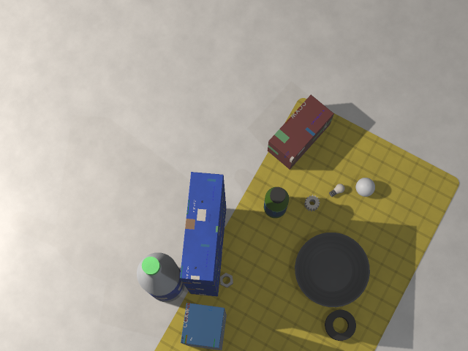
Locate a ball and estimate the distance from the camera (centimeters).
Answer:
(365, 186), 163.6 centimeters

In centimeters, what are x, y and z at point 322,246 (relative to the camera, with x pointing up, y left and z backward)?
(-14.7, -18.3, -163.9)

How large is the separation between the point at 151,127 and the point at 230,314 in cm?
43.2

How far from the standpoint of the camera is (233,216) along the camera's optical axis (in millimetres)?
1664

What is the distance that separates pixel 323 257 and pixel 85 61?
0.670 meters

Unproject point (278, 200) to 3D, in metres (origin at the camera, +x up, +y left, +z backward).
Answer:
(-0.049, -0.086, -1.545)

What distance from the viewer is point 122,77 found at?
1.739 m

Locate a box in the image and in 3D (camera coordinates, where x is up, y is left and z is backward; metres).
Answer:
(204, 234), at (-0.100, 0.050, -1.352)

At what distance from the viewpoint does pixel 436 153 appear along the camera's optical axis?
1.694 m

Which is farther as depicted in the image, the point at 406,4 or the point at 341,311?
the point at 406,4

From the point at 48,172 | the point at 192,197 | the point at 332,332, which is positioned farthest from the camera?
the point at 48,172

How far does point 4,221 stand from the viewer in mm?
1666

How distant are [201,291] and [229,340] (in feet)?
0.444

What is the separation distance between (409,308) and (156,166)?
600 mm

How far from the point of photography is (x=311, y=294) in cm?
160.7

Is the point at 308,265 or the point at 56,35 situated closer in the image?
the point at 308,265

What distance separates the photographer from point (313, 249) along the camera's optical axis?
1635mm

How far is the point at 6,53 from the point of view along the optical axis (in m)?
1.754

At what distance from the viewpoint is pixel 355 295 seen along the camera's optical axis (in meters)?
1.604
